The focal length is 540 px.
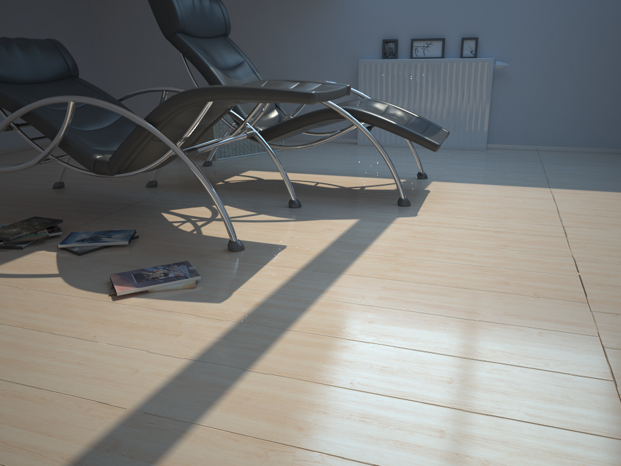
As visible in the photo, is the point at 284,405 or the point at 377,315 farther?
the point at 377,315

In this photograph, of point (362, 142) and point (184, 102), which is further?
point (362, 142)

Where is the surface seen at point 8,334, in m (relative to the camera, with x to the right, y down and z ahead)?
(-0.96, 0.32, 1.71)

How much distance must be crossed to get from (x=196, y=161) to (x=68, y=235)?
2060mm

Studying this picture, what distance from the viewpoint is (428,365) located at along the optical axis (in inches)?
59.3

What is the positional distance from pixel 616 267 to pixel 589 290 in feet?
1.03

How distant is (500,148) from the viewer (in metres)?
4.95

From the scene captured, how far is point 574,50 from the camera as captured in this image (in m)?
4.53

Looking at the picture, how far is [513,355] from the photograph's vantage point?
1.55 meters

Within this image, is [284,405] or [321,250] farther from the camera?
[321,250]

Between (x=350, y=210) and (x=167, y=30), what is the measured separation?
5.26 ft

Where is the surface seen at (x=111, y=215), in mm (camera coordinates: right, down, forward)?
(-1106, -96, 2996)

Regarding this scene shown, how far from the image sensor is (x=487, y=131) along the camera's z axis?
4825 mm

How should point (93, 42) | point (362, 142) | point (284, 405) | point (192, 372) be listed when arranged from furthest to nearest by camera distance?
point (93, 42) → point (362, 142) → point (192, 372) → point (284, 405)

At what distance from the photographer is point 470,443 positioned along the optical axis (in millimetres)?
1203

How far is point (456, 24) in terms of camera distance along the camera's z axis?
15.6 ft

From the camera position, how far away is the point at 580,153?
15.3 ft

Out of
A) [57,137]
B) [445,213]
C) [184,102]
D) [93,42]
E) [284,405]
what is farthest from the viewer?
[93,42]

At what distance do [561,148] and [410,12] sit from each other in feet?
5.98

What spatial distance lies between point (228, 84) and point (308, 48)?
206 centimetres

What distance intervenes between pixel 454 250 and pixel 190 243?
3.99ft

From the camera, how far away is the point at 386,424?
1.27 meters

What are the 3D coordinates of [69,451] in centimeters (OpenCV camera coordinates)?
(-53, 49, 119)
